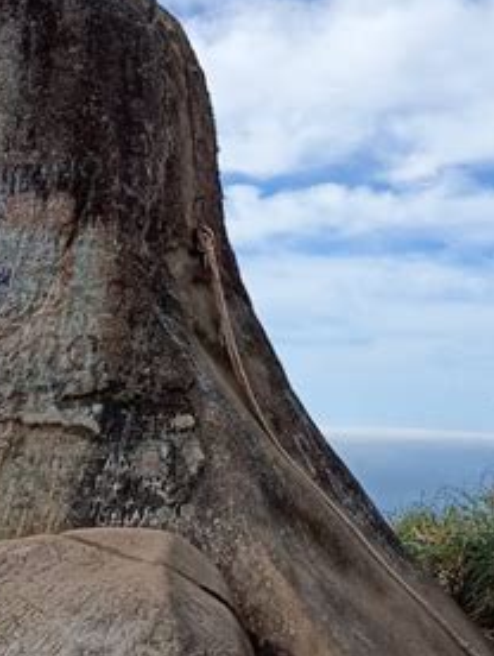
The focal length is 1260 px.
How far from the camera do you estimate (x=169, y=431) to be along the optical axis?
5.19 metres

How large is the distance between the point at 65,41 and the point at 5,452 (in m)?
1.87

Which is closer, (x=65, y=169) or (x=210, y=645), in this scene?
(x=210, y=645)

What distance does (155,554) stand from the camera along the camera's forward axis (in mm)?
4250

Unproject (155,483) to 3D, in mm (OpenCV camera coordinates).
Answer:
(-361, 608, 5094)

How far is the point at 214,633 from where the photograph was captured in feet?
13.1

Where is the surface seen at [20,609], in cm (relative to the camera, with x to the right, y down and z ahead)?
(-71, 88, 409)

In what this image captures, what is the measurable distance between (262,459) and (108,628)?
5.07 ft

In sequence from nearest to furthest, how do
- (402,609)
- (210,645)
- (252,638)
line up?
1. (210,645)
2. (252,638)
3. (402,609)

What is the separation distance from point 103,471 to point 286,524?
0.76 meters

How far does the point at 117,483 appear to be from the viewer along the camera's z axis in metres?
5.12

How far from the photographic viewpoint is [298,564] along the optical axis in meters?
4.98

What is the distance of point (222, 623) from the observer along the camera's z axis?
4104mm

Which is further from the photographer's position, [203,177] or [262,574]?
[203,177]

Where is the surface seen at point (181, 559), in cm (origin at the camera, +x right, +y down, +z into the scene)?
(-22, 77, 436)

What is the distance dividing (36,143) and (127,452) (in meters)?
1.45

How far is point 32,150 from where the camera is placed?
556 cm

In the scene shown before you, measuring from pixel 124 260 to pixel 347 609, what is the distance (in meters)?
1.72

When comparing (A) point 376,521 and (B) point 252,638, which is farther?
(A) point 376,521

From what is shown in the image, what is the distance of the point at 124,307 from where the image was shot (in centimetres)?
541

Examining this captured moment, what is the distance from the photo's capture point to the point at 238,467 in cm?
517

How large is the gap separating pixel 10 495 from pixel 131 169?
4.98 feet

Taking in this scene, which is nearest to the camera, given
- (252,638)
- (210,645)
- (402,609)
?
(210,645)
